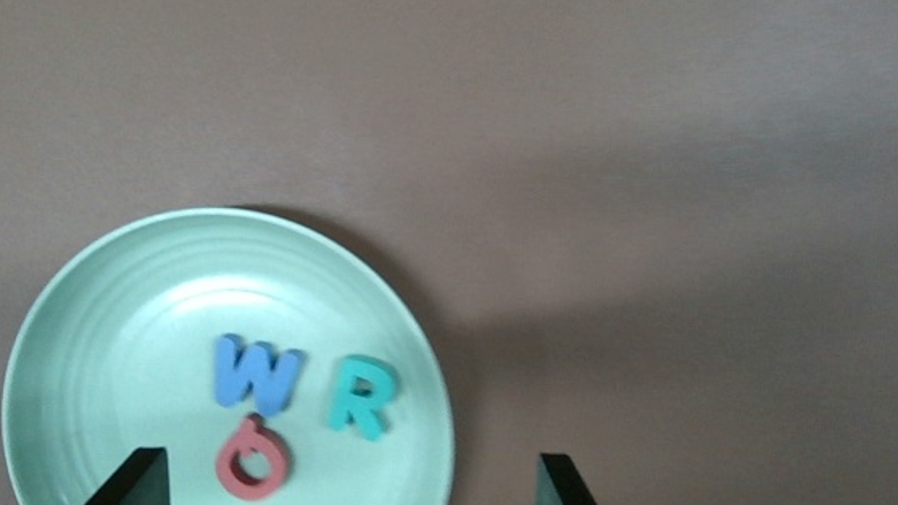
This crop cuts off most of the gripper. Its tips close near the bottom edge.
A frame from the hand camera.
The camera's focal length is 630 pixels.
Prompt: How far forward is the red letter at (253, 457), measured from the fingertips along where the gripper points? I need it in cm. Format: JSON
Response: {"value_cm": 12.1}

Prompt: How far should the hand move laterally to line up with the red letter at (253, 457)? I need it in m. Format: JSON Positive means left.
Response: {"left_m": 0.055}

